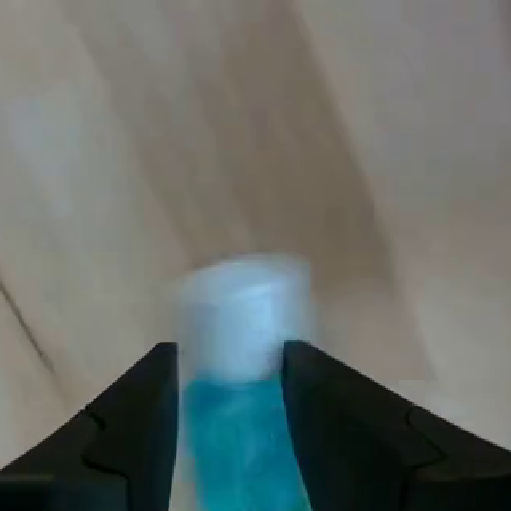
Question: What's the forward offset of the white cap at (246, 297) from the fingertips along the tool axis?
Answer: Roughly 0.8 cm ahead of the tips.

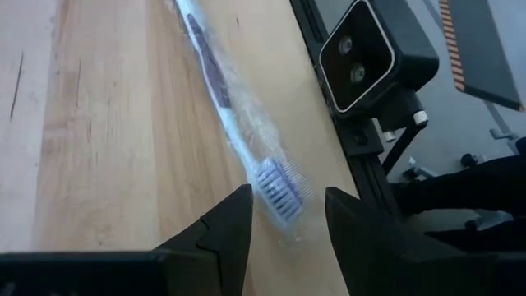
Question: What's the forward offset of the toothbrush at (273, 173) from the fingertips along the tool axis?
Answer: Roughly 1.7 cm ahead of the tips.

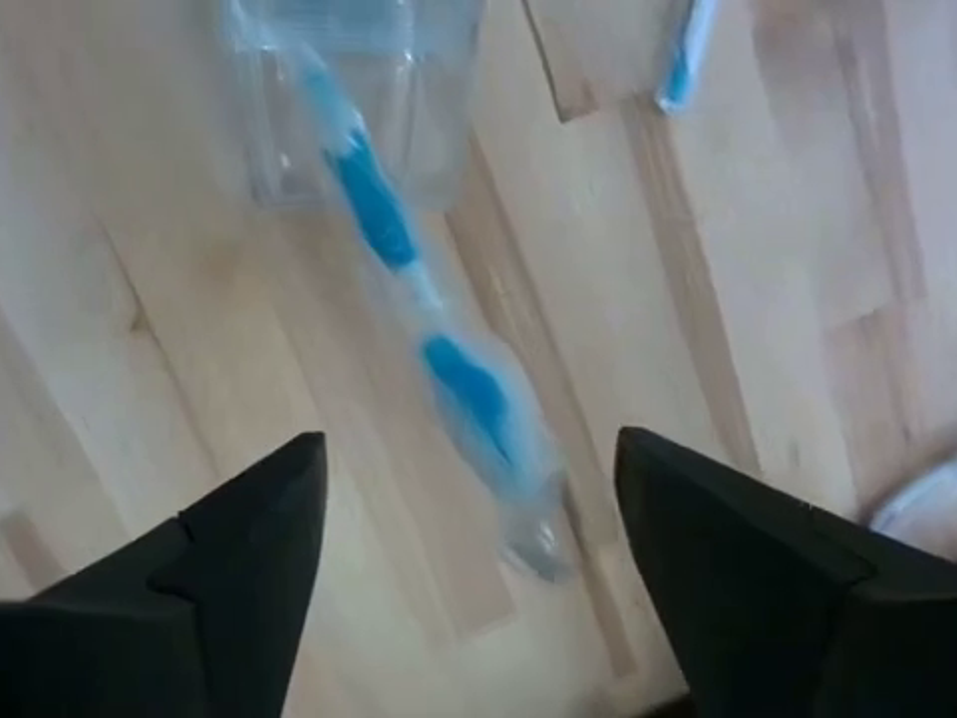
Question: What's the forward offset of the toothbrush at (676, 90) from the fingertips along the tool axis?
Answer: Roughly 17.8 cm ahead of the tips.

